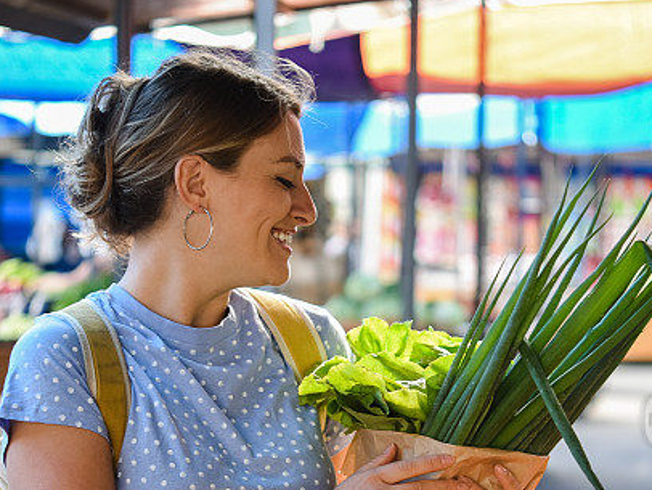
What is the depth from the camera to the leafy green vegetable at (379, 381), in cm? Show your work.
Edges: (302, 380), (444, 380)
Actual span parallel to the image plane ≈ 18.5 cm
Apparent span = 444 - 302 = 142 px
Focal length ≈ 1330 px
Depth = focal length * actual span / apparent span = 1330 * 18.5 / 142 = 173.3 cm
